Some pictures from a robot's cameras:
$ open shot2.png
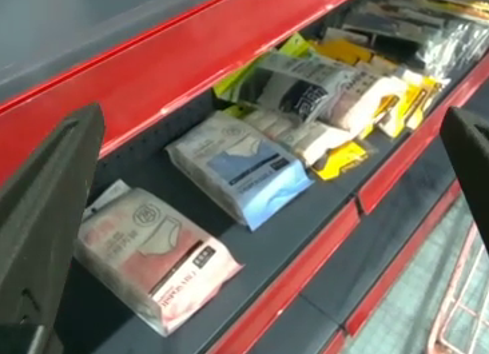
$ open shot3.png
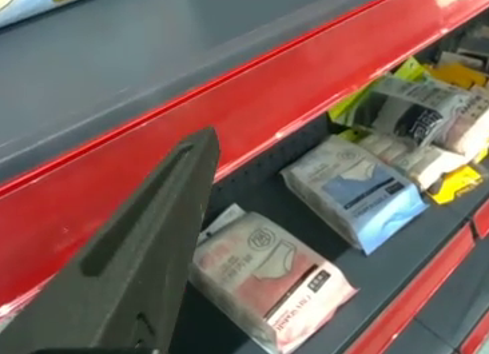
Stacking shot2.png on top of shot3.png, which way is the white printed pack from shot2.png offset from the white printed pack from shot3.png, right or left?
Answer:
Left.
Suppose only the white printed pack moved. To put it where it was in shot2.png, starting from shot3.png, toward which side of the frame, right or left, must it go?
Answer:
Left.
